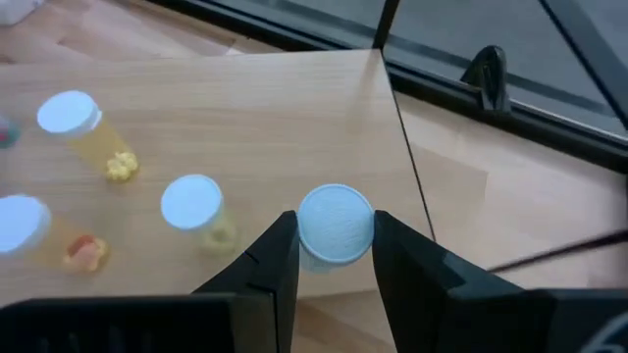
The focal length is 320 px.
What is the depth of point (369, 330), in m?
0.212
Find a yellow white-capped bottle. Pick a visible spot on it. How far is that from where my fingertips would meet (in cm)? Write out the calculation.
Where the fingertips would meet: at (342, 226), depth: about 10.9 cm
Yellow white-capped bottle: at (71, 118), depth: about 15.9 cm
Forward = object depth - fingertip depth = 15.9 - 10.9 = 5.0 cm
Right of the fingertips: about -13.2 cm
Down from the fingertips: about -4.6 cm
Distance = sqrt(forward^2 + right^2 + down^2) = sqrt(5.0^2 + (-13.2)^2 + (-4.6)^2) = 14.8 cm
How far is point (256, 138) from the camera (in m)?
0.230
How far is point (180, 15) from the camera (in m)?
0.355
